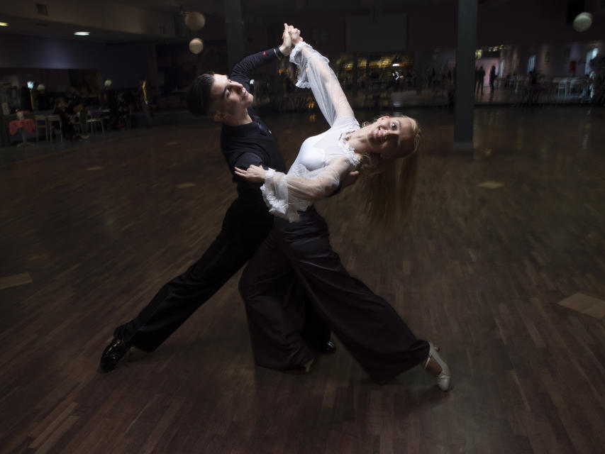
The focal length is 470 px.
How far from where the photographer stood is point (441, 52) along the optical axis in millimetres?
16763

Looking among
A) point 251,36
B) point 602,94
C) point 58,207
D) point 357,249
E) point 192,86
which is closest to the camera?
point 192,86

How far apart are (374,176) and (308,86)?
627 millimetres

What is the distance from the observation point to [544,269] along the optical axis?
125 inches

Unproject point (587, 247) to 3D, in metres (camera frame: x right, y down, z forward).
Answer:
(2.12, 0.16, 3.50)

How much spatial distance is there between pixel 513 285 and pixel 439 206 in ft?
6.37

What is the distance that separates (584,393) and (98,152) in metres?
10.1

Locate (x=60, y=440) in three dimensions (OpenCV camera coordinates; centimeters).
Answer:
(-95, 84, 186)

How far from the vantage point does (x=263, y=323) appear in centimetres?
209

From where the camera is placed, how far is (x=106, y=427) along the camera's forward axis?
1.92m

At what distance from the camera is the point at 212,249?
7.14ft

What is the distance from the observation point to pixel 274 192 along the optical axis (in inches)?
66.9

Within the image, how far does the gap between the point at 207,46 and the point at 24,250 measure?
15440 mm

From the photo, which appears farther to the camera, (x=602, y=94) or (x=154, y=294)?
(x=602, y=94)

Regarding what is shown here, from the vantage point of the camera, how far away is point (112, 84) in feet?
56.0

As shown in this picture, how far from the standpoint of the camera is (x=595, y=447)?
1.67 m

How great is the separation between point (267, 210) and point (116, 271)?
77.0 inches

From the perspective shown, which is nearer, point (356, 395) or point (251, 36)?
point (356, 395)

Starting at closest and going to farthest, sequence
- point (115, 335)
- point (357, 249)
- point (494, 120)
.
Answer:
1. point (115, 335)
2. point (357, 249)
3. point (494, 120)

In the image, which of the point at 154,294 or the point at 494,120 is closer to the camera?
the point at 154,294

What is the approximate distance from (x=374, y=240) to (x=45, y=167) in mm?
6961

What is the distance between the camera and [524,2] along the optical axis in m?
15.7

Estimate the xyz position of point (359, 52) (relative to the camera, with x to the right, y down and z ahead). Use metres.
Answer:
(2.06, -6.24, 16.92)
